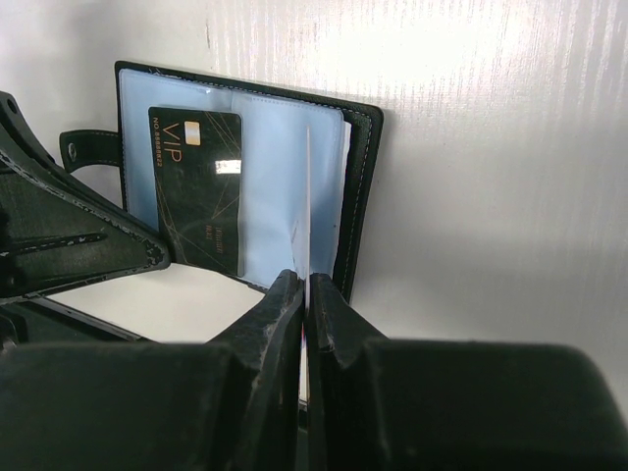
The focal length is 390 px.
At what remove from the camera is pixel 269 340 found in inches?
3.12

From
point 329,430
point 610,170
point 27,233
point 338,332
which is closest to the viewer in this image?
point 329,430

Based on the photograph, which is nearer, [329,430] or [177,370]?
[177,370]

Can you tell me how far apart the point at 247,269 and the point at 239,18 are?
0.396 ft

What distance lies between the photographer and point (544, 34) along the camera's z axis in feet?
0.409

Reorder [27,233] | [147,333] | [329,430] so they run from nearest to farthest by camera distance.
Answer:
[329,430] → [27,233] → [147,333]

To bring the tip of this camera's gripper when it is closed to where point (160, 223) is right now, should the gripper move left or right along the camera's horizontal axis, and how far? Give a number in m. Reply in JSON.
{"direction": "left", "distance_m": 0.085}

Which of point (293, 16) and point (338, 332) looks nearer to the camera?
point (338, 332)

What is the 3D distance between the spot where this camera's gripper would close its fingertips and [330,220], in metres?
0.035

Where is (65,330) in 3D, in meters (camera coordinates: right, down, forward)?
(-0.212, 0.084, 0.328)

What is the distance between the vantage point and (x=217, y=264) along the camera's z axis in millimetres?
209

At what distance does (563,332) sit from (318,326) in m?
0.110

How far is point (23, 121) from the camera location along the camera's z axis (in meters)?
0.206

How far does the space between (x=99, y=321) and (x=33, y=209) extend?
0.140m

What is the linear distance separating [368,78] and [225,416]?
149 mm

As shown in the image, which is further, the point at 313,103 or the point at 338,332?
the point at 313,103

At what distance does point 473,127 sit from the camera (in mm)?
141

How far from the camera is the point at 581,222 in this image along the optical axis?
5.23 inches

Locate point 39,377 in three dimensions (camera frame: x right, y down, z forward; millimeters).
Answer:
(-23, 12, 32)

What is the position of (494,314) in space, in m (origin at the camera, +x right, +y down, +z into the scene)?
(0.074, 0.033, 0.155)

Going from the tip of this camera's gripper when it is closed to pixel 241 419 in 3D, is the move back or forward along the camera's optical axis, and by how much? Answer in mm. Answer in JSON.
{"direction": "back", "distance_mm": 112}

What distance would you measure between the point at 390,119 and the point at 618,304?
106 millimetres

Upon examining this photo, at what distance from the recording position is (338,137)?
0.160 m

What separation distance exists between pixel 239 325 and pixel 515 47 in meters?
0.127

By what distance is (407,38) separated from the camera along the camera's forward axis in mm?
144

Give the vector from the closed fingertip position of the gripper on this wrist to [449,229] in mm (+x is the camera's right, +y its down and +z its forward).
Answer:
(58, -20, 6)

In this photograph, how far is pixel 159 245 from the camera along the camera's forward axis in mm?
220
